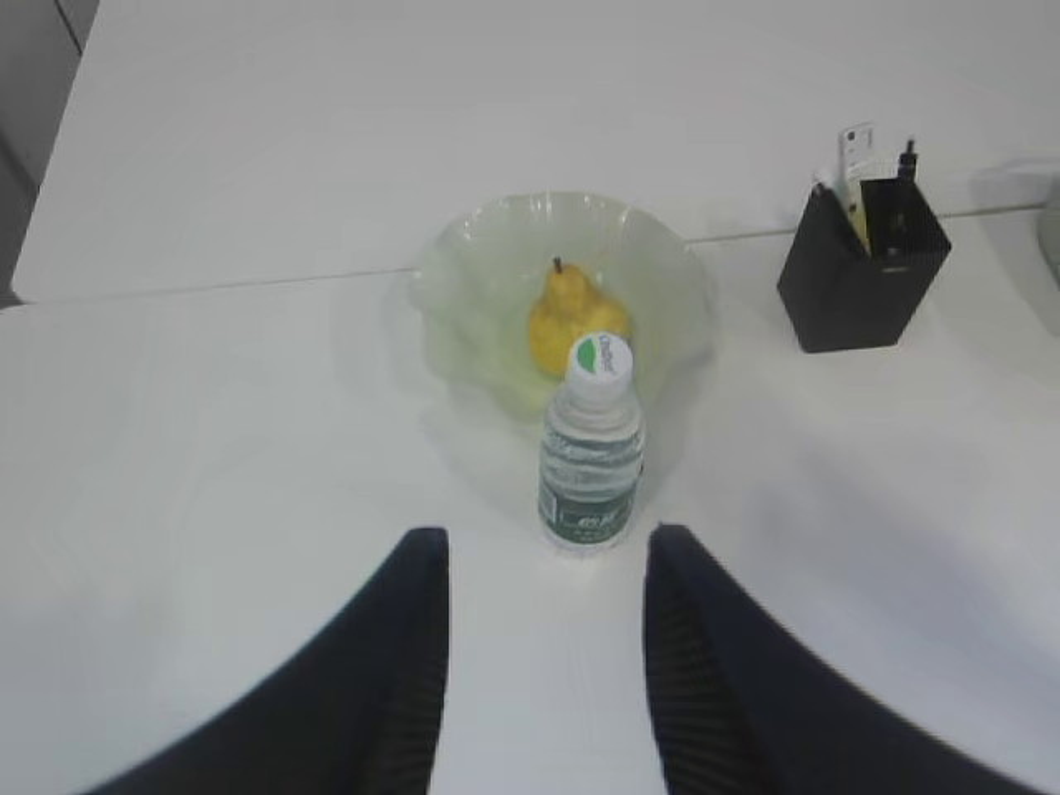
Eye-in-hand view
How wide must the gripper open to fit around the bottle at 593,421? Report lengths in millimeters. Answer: 53
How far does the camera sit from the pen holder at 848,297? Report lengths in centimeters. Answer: 56.6
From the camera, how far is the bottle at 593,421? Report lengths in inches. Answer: 16.0
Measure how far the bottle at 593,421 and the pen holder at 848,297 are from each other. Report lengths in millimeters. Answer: 258
